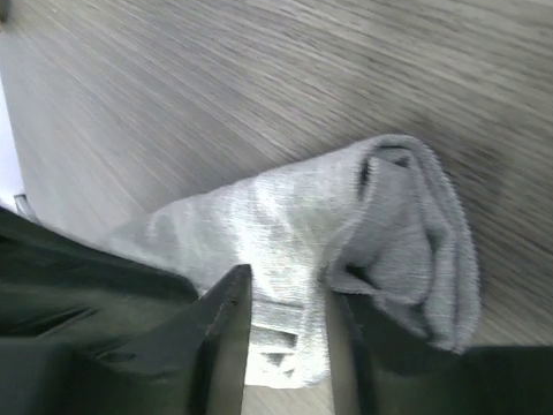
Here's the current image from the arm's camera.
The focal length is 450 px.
Is pixel (290, 310) farther from the camera than pixel (484, 118), or is it the other way around? Answer in a sentence. -> Pixel (290, 310) is further.
Tell me the distance from the viewpoint to pixel (417, 115). Answer in cm. Answer in a sentence. -> I'd say 12.3 centimeters.
Between pixel (131, 87) and pixel (32, 70), which is at greater depth? Answer in a sentence. -> Pixel (32, 70) is deeper.
What depth does the camera see pixel (250, 253) at, in cm? Tell me briefly. -> Estimated at 17.3 centimeters.
how far away is pixel (149, 233) from the camera in this shot
Answer in cm. Tell me briefly. -> Around 23.1 centimeters.
How far do you reckon pixel (32, 70) is from pixel (149, 233), in cm? Answer in a sentence. -> It's about 28.9 centimeters.
If you measured straight from pixel (250, 253) to pixel (417, 115) with a ruler, what would you get, in cm? Tell me briefly. -> Straight line: 8.1 centimeters.
